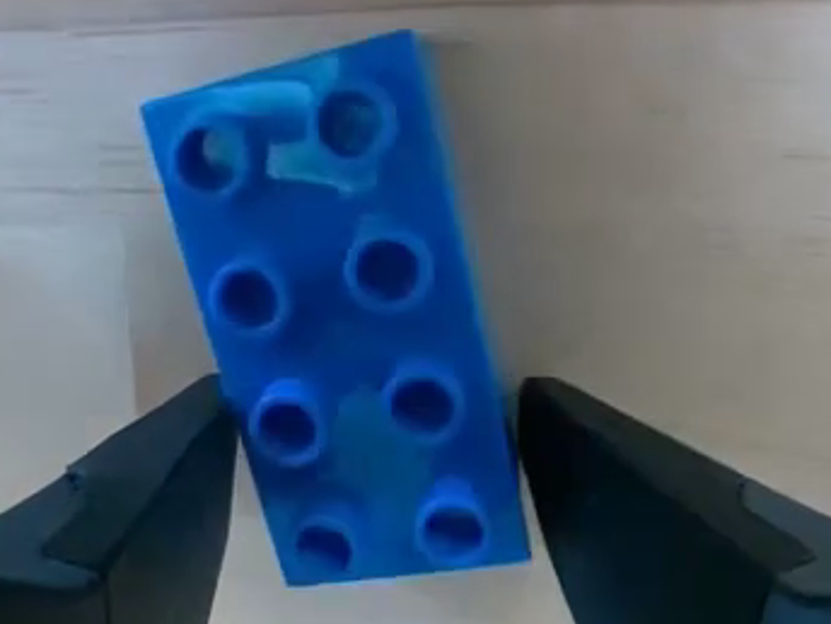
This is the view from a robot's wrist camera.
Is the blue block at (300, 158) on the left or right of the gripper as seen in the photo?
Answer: Left.
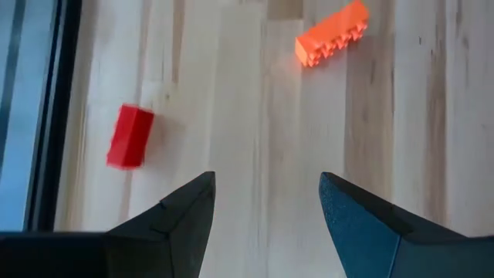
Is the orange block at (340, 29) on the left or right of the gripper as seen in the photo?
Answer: Right.
